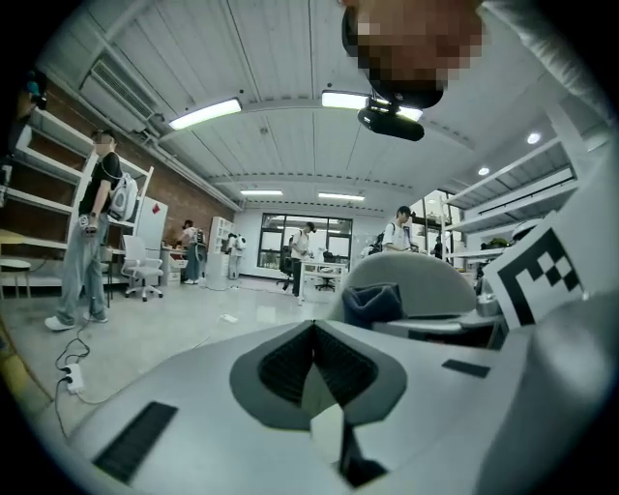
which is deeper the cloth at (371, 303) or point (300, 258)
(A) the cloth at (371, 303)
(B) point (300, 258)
B
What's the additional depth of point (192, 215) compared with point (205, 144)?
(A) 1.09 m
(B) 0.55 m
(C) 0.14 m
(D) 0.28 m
A
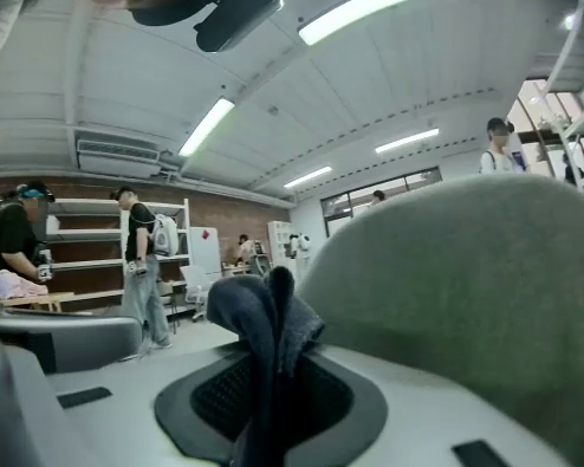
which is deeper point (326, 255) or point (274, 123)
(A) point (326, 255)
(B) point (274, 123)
B
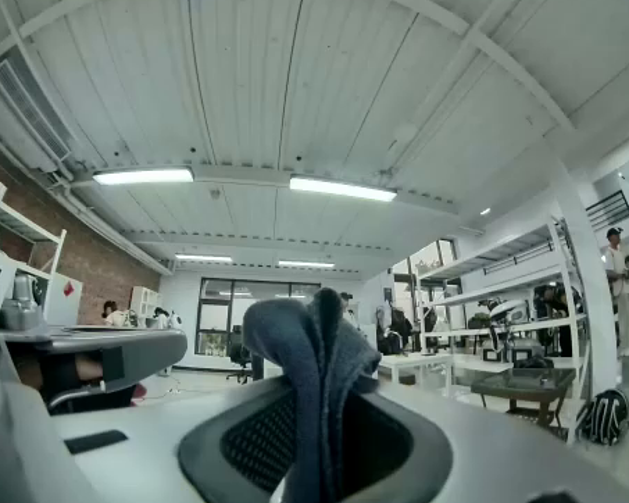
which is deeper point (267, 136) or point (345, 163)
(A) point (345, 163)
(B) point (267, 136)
A
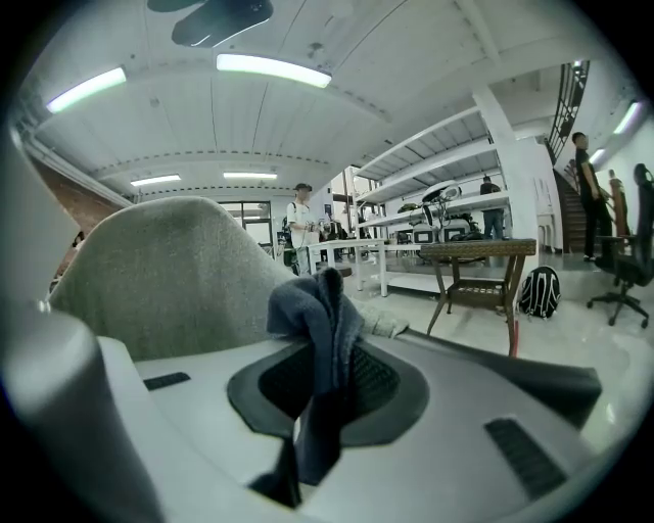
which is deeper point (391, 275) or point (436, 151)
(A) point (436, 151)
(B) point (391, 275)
B
